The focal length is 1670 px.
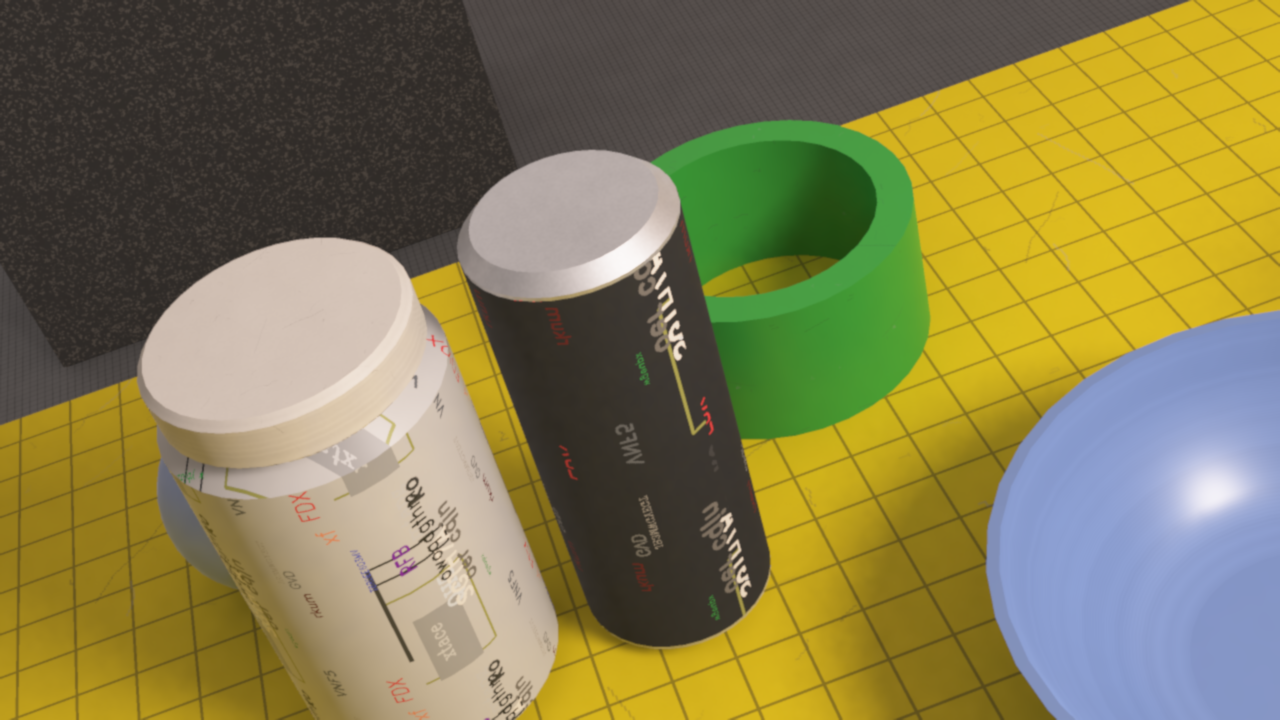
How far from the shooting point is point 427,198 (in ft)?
5.904

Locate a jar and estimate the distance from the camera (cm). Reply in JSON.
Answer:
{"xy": [350, 485], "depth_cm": 37.2}

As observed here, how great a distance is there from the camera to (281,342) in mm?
377

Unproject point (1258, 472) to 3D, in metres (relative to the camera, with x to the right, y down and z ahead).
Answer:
(0.162, 0.029, 0.438)

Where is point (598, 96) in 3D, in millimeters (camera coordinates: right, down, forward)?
(-49, -311, 1973)

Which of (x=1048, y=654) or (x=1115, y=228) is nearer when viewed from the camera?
(x=1048, y=654)

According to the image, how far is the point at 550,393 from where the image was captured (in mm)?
390

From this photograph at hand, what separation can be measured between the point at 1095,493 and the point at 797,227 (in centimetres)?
16.4

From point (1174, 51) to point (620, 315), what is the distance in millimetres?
321

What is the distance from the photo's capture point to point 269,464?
1.204 feet

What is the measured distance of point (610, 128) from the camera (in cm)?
191.7

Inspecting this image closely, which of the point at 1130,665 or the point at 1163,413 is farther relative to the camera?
the point at 1163,413

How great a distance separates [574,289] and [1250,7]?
363 mm

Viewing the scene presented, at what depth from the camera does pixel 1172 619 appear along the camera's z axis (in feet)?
1.381

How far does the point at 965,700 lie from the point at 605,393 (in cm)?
12.4

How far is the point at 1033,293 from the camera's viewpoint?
0.528 m

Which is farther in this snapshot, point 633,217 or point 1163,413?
point 1163,413

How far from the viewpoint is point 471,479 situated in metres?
0.402
